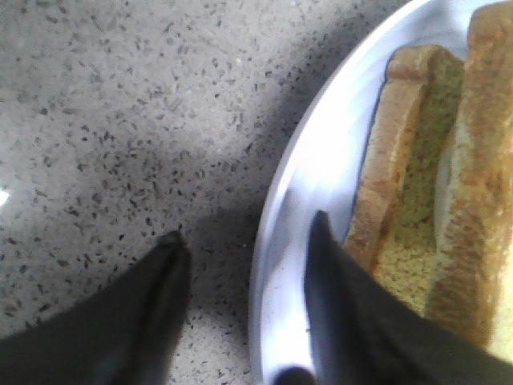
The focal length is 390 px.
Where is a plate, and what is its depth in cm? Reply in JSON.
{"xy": [316, 178], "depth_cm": 14.6}
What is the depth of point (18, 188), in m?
0.113
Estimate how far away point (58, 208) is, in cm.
11.8
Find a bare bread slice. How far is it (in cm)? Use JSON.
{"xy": [390, 237], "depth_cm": 14.4}
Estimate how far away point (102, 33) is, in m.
0.119
